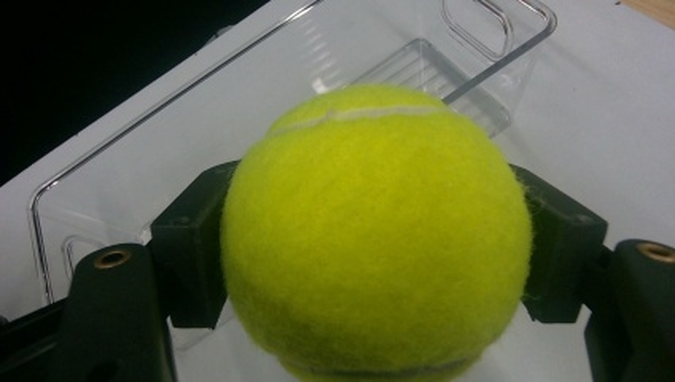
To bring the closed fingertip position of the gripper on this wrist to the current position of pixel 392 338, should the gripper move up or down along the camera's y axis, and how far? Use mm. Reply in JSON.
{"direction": "down", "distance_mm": 21}

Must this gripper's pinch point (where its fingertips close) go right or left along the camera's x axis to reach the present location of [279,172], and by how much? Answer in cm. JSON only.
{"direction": "left", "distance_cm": 2.0}

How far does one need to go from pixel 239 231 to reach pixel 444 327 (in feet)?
0.146

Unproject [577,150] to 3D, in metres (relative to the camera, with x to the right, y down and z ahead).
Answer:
(0.137, -0.023, 0.196)

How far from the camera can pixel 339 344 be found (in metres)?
0.066

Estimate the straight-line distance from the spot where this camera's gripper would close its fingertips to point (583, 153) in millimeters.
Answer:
157

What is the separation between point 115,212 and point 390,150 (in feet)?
0.875

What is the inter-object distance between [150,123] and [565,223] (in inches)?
12.00

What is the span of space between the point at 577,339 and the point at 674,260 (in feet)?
0.401

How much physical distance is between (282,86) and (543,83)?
180 millimetres

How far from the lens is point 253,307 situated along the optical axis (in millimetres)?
70

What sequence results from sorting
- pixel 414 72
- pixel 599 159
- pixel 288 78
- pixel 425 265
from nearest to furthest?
pixel 425 265
pixel 599 159
pixel 414 72
pixel 288 78

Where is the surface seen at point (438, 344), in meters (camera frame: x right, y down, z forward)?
(0.020, 0.030, 0.067)

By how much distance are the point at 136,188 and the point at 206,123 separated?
0.241 ft

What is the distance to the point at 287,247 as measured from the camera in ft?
0.211

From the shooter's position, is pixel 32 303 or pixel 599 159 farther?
pixel 32 303

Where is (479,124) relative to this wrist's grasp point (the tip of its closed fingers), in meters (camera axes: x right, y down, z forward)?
(0.080, -0.048, 0.103)

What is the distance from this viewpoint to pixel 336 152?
66 millimetres

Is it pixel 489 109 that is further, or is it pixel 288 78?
pixel 288 78

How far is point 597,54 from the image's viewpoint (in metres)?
0.215

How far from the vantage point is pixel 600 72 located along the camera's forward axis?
8.27 inches

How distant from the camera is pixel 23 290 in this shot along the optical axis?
253mm

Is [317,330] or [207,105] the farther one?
[207,105]

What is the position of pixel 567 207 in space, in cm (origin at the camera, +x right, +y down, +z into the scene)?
(5.2, 0.4, 7.7)

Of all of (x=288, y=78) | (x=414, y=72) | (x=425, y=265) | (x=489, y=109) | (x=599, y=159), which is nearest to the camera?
(x=425, y=265)

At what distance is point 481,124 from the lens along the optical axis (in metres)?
0.215

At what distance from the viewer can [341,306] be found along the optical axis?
64 millimetres
